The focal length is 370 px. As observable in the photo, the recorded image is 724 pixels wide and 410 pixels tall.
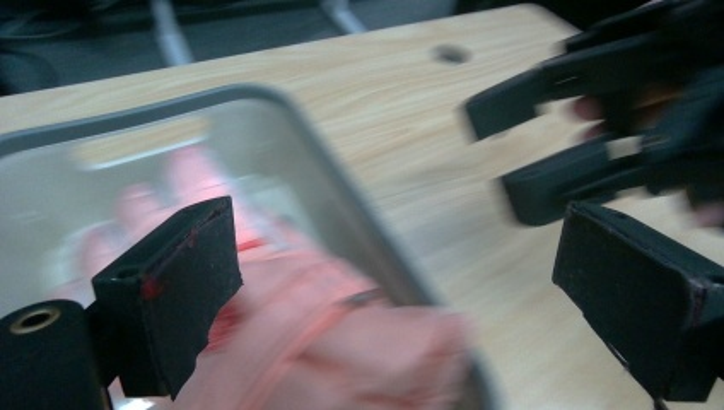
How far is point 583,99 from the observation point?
18.6 centimetres

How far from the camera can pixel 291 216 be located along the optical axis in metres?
0.305

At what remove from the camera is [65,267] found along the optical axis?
0.252 m

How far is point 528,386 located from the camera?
9.77 inches

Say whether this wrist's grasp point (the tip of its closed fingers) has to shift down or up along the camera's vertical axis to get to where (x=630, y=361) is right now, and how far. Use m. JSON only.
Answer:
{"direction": "down", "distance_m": 0.024}

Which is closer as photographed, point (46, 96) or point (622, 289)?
point (622, 289)

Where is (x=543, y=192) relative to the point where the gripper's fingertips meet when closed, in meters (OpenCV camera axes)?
(0.054, -0.012, 0.017)

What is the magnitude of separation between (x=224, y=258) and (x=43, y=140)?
0.210 m

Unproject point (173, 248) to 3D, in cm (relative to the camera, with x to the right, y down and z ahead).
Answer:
(-3.6, 0.8, 7.0)

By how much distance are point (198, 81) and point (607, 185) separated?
1.305ft

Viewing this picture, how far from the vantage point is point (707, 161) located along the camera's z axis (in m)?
0.110

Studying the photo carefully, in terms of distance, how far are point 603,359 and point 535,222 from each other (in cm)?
20.1

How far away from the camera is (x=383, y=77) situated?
0.449m

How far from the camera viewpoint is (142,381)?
6.5 cm

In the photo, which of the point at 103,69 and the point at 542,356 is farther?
the point at 103,69

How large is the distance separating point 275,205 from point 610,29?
0.249m

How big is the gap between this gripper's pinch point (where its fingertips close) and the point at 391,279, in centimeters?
10.5

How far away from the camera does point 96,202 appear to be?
261 millimetres

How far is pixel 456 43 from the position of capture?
0.526 m

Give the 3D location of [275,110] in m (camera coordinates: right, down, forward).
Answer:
(-0.063, -0.069, 0.269)

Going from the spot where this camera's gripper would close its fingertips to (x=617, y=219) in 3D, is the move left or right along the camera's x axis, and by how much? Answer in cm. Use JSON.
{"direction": "right", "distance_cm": 4.7}

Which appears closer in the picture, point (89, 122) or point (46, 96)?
point (89, 122)

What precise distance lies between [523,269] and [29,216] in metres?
0.355

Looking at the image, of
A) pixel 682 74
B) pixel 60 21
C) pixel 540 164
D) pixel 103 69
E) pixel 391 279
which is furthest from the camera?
pixel 60 21

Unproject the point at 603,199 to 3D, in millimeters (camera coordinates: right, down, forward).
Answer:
(85, -2, 130)

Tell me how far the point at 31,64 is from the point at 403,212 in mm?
1578

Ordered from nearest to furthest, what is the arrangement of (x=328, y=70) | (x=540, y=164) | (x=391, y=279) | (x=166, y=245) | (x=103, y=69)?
(x=166, y=245) < (x=540, y=164) < (x=391, y=279) < (x=328, y=70) < (x=103, y=69)
